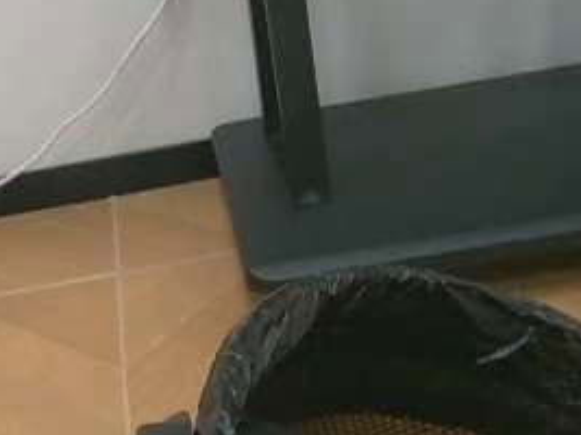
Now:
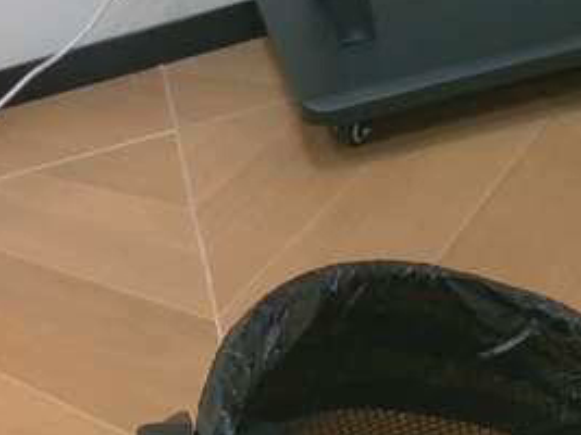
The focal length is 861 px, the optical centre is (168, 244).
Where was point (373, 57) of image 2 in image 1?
[326, 223]
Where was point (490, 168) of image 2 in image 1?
hidden
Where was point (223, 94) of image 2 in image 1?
[171, 237]
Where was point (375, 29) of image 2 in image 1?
[331, 191]
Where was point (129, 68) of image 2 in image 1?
[78, 197]
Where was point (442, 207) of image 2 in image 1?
hidden
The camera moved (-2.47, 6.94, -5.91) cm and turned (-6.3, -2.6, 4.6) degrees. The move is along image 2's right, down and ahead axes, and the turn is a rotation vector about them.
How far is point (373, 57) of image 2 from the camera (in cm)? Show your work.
Match in image 1: (326, 223)
Lens distortion: small
With the camera's turn undone = (326, 223) rotated by (6.3, 2.6, -4.6) degrees = (362, 113)
Shift in y = 113 - 57 = 56 px
Pixels from centre = 113 - 244 = -131 px
Depth = (focal length * move down - pixels from centre * move ahead) / shift = (861 * 6.94 - (-131) * (-5.91)) / 56 = (5975.34 - 774.21) / 56 = 5201.13 / 56 = 92.9 cm
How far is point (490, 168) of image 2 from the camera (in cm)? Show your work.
Match in image 1: hidden, so can't triangulate
Depth by eye ~ 84.4 cm
